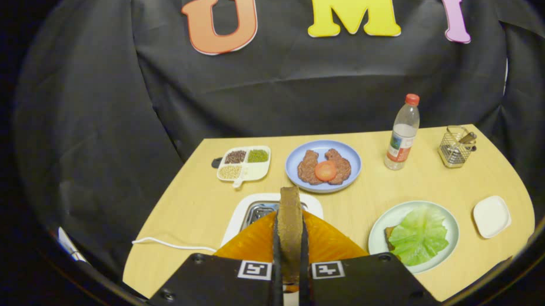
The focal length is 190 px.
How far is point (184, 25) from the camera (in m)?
0.538
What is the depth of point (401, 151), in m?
0.428
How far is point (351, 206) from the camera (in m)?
0.387
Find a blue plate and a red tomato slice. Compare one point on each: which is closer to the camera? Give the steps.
Blue plate: pixel (321, 146), depth ~ 58.7 cm
Red tomato slice: pixel (326, 170), depth ~ 47.4 cm
Depths: 47.4 < 58.7
Closer to the camera: red tomato slice
